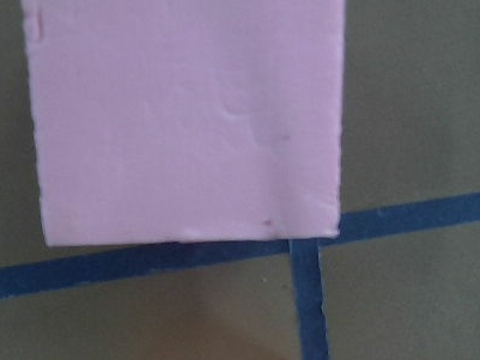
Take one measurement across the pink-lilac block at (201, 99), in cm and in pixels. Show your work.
True size ≈ 6.2 cm
Endpoints: (31, 99), (341, 99)
Size in the image = 341 - 31 = 310 px
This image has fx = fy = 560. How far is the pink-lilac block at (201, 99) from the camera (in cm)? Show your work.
Depth = focal length × true size / size in the image = 560 × 6.2 / 310 = 11.2 cm
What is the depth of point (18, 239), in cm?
17.2
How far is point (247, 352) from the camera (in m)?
0.187
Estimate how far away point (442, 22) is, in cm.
17.1
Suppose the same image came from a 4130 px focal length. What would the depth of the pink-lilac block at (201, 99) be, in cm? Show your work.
Depth = focal length × true size / size in the image = 4130 × 6.2 / 310 = 82.6 cm
